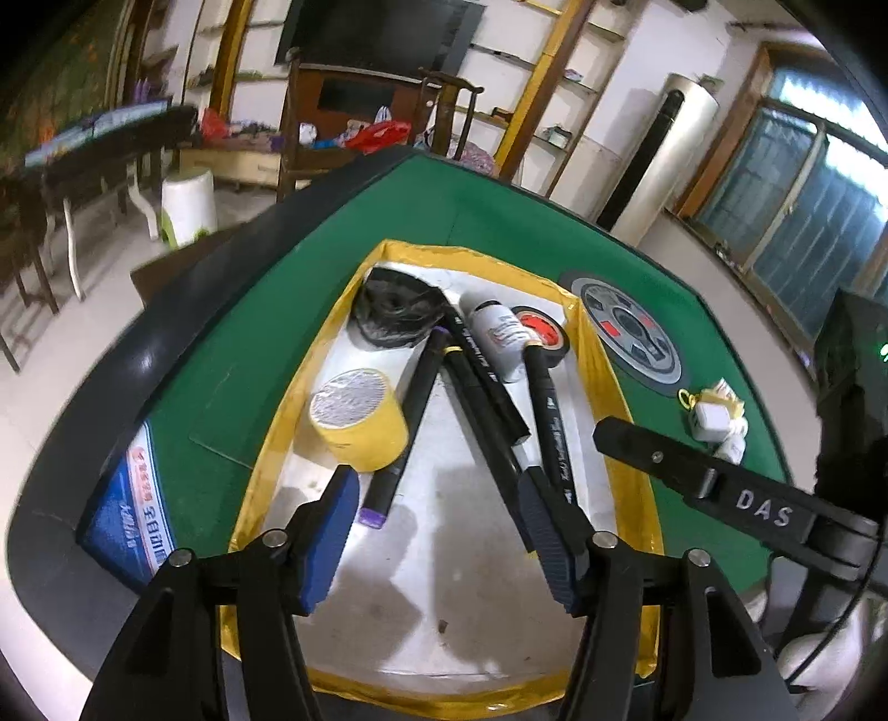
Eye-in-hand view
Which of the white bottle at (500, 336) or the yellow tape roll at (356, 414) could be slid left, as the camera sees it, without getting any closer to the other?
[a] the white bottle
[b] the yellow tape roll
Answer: [b] the yellow tape roll
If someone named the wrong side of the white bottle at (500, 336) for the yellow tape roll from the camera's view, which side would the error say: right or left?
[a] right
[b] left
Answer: [a] right
